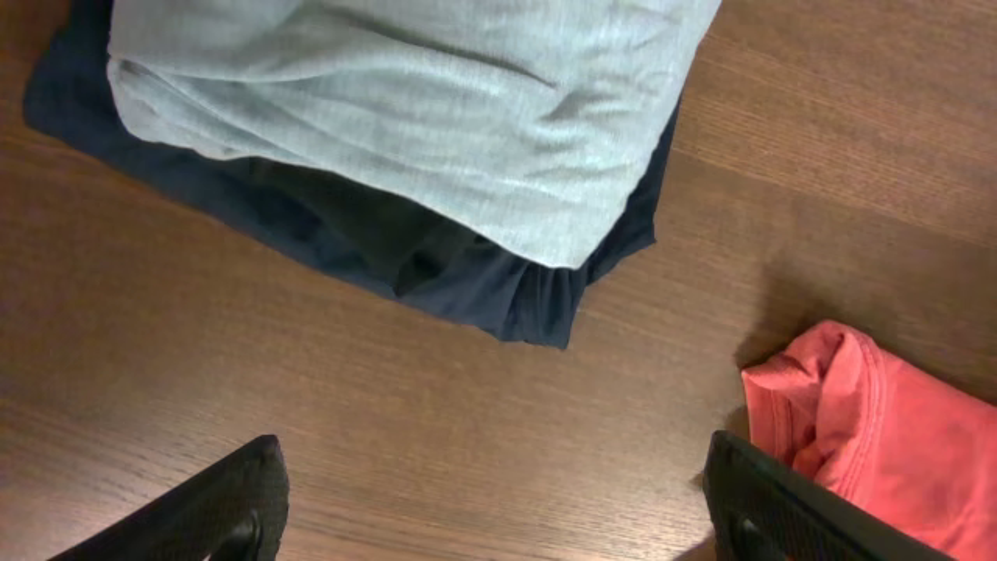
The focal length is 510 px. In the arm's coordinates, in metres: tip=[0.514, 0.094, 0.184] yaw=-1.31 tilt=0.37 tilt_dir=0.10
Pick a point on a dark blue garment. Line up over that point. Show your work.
Dark blue garment: pixel (500, 293)
Where the gripper would land: (477, 320)
Offset right in the picture ~ 0.011 m
Offset up in the picture ~ 0.014 m
Picture right, in the arm's axes = (cos(yaw), sin(yaw)) = (cos(-1.31), sin(-1.31)) = (0.258, -0.966)
Picture up, in the arm's axes = (-sin(yaw), cos(yaw)) = (0.966, 0.258)
Move = offset right * picture right + offset up * picture up = 0.011 * (0.258, -0.966) + 0.014 * (0.966, 0.258) = (0.016, -0.007) m
New position = tip + move = (0.514, 0.094) + (0.016, -0.007) = (0.530, 0.087) m
Length of the move = sqrt(0.016**2 + (-0.007)**2) = 0.017 m
Lined up before moving (within 0.02 m)? 0.017 < 0.02, so yes
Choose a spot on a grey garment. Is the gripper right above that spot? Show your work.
Grey garment: pixel (486, 106)
Where the gripper would land: (477, 320)
Offset right in the picture ~ 0.001 m
Offset up in the picture ~ 0.089 m
Picture right, in the arm's axes = (cos(yaw), sin(yaw)) = (cos(-1.31), sin(-1.31)) = (0.258, -0.966)
Picture up, in the arm's axes = (-sin(yaw), cos(yaw)) = (0.966, 0.258)
Move = offset right * picture right + offset up * picture up = 0.001 * (0.258, -0.966) + 0.089 * (0.966, 0.258) = (0.086, 0.022) m
New position = tip + move = (0.514, 0.094) + (0.086, 0.022) = (0.600, 0.116) m
Length of the move = sqrt(0.086**2 + 0.022**2) = 0.089 m
Lined up (within 0.02 m)? 0.089 >= 0.02, so no
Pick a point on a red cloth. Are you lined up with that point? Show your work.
Red cloth: pixel (870, 427)
Where the gripper would land: (477, 320)
Offset right in the picture ~ 0.202 m
Offset up in the picture ~ -0.054 m
Picture right, in the arm's axes = (cos(yaw), sin(yaw)) = (cos(-1.31), sin(-1.31)) = (0.258, -0.966)
Picture up, in the arm's axes = (-sin(yaw), cos(yaw)) = (0.966, 0.258)
Move = offset right * picture right + offset up * picture up = 0.202 * (0.258, -0.966) + (-0.054) * (0.966, 0.258) = (0.000, -0.209) m
New position = tip + move = (0.514, 0.094) + (0.000, -0.209) = (0.514, -0.115) m
Length of the move = sqrt(0.000**2 + (-0.209)**2) = 0.209 m
Lined up (within 0.02 m)? 0.209 >= 0.02, so no
